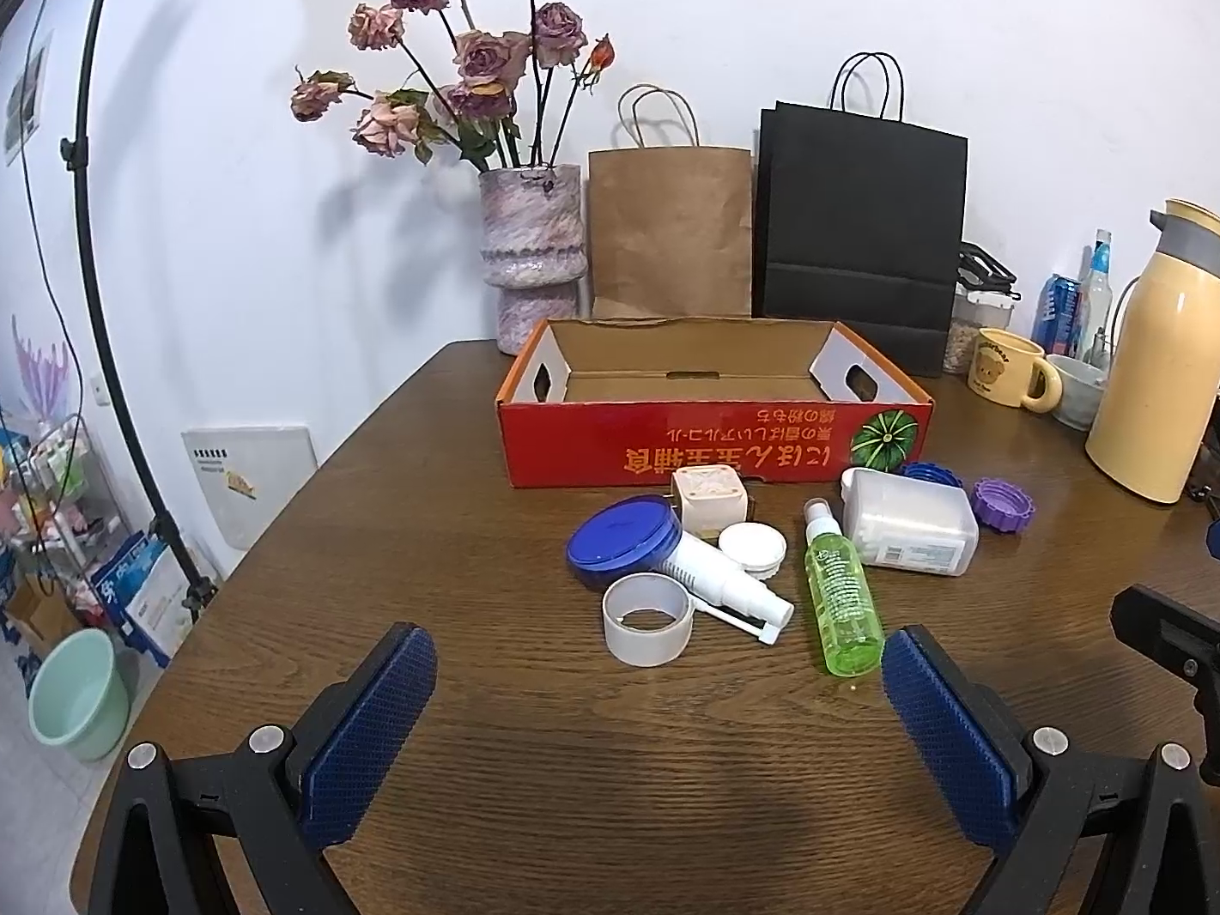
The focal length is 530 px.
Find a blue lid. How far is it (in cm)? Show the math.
Pixel: (634, 533)
Endpoints: (572, 565), (675, 514)
Size in the image = √((675 - 572)² + (565 - 514)²) = 115 px
Physical size ≈ 6.3 cm
Depth = focal length × physical size / size in the image = 530 × 6.3 / 115 = 29.0 cm
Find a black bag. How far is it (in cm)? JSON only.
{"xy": [858, 200], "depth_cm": 52.4}
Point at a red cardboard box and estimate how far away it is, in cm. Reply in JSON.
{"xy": [558, 421], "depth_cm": 35.3}
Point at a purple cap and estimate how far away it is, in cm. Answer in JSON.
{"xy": [1002, 505], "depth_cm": 33.5}
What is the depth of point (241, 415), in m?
0.797
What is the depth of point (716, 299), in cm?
62.3
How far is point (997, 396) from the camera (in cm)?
55.2
